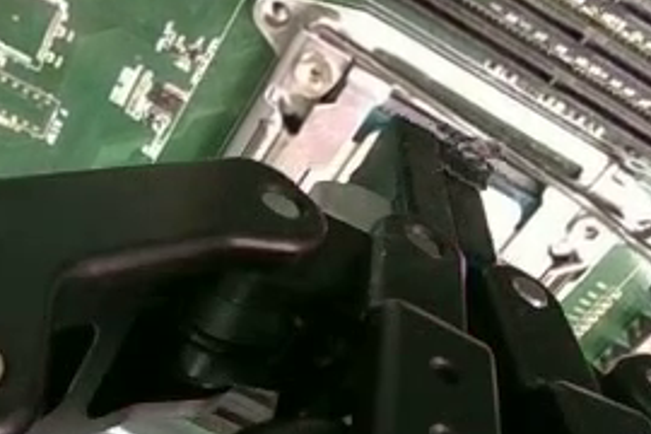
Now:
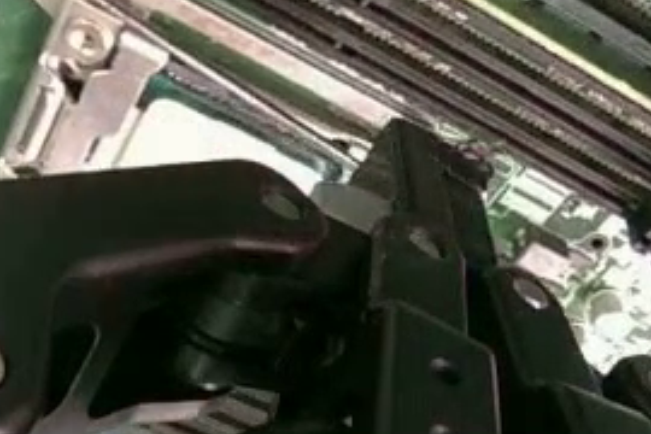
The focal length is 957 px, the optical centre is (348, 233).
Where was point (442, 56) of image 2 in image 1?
[648, 92]
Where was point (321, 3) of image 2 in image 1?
[537, 42]
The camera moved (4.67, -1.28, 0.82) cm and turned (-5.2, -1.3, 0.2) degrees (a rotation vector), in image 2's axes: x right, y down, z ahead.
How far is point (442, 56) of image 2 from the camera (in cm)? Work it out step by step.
Match in image 1: (648, 92)
Lens distortion: small
With the camera's turn undone = (648, 92) rotated by (5.2, 1.3, -0.2) degrees = (677, -1)
Shift in x = 677 - 442 = 235 px
Pixels from centre = 677 - 348 = 329 px
Depth = (focal length × move right - pixels from centre × move ahead) / shift = (957 × 4.67 - 329 × 0.82) / 235 = (4469.19 - 269.78) / 235 = 4199.41 / 235 = 17.9 cm
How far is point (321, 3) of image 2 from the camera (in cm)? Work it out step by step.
Match in image 1: (537, 42)
Lens distortion: small
With the camera's turn undone = (537, 42) rotated by (5.2, 1.3, -0.2) degrees = (563, -52)
Shift in x = 563 - 321 = 242 px
Pixels from centre = 563 - 348 = 215 px
Depth = (focal length × move right - pixels from centre × move ahead) / shift = (957 × 4.67 - 215 × 0.82) / 242 = (4469.19 - 176.3) / 242 = 4292.89 / 242 = 17.7 cm
